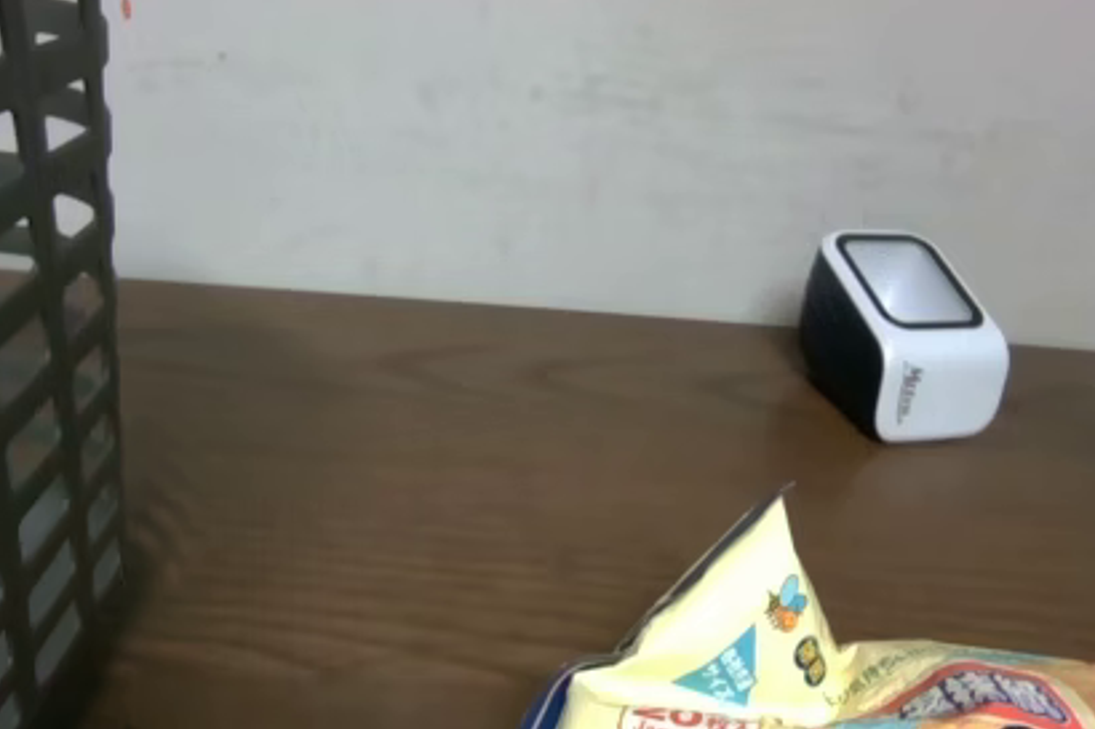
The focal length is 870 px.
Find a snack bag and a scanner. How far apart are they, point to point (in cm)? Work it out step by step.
Snack bag: pixel (869, 722), depth ≈ 24.7 cm
Scanner: pixel (909, 337), depth ≈ 47.5 cm
Gap in the image plane ≈ 17.9 cm
Depth gap = 47.5 - 24.7 = 22.8 cm
Distance = √(gap in the image plane² + depth gap²) = √(17.9² + 22.8²) = 29.0 cm
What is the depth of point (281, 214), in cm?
56.4
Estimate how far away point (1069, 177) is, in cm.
58.5
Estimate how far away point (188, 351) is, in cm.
50.1
